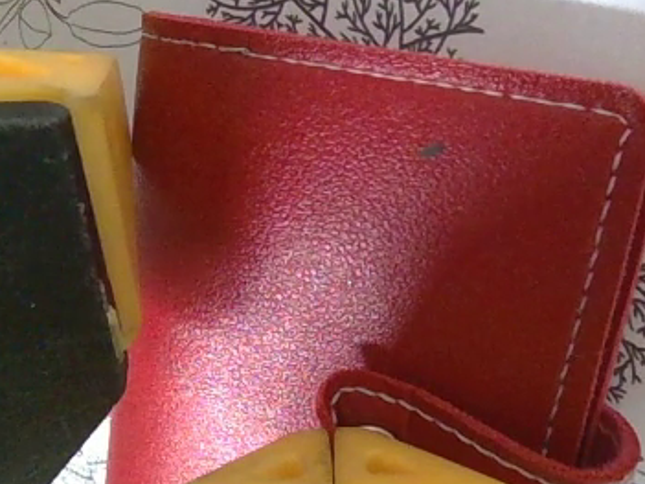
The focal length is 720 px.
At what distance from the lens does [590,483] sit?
8.5cm

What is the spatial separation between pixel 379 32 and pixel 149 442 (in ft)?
0.24

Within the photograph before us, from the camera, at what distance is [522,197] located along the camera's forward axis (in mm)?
84

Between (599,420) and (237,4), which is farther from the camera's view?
(237,4)

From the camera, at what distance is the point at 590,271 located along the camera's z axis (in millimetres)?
83

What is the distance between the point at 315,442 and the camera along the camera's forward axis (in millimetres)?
87

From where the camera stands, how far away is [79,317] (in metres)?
0.08

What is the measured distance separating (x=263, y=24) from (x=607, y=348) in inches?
2.71

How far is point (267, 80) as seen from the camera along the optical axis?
93mm

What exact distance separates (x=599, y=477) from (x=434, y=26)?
6.2 centimetres

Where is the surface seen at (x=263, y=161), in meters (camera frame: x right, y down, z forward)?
(-0.008, -0.011, 0.096)

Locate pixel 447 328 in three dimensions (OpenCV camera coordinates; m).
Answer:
(0.016, 0.011, 0.093)

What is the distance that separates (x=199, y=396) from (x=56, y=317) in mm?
43

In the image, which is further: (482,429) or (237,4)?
(237,4)

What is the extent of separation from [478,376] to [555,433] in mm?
11

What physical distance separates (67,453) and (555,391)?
5.8 cm

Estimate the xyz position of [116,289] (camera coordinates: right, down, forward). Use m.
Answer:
(-0.023, 0.005, 0.080)

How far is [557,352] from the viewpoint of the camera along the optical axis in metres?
0.09

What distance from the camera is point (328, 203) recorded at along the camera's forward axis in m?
0.09

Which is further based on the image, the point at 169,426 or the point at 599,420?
the point at 169,426

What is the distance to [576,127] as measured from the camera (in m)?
0.08
